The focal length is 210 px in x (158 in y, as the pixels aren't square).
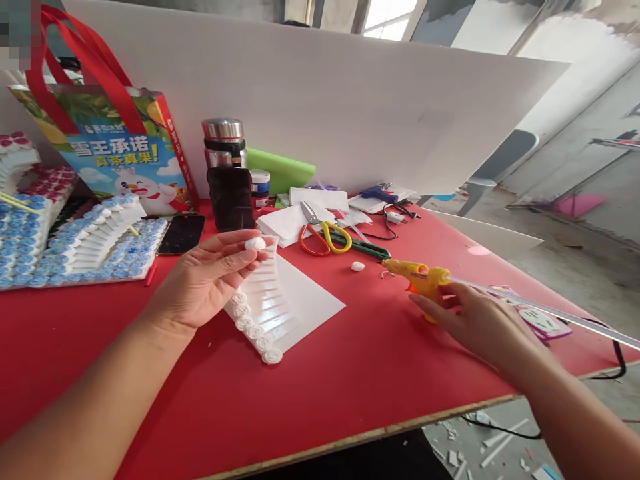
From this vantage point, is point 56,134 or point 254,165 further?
point 254,165

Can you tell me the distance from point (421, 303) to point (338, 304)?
0.352 feet

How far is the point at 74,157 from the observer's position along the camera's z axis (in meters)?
0.266

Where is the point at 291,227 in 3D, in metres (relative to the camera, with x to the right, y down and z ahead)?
(-0.062, -0.035, 0.433)

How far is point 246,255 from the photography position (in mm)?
192

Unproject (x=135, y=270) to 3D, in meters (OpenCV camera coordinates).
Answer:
(-0.286, 0.062, 0.274)

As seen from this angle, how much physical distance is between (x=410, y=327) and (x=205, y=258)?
0.307 metres

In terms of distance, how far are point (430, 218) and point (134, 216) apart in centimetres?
68.3

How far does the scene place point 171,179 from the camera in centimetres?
35.0

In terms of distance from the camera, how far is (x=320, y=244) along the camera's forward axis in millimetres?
425

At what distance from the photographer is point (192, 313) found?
6.81 inches

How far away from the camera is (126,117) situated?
9.85 inches

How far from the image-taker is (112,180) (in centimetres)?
31.2

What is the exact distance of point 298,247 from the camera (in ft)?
1.353

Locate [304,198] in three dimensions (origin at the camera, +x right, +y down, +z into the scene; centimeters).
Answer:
(-4.1, -13.9, 52.2)

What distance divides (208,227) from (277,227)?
0.497ft

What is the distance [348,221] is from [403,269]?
214mm

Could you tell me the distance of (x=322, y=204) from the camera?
0.515 m

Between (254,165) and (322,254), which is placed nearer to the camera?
(322,254)

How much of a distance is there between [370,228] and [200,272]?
42.4 cm
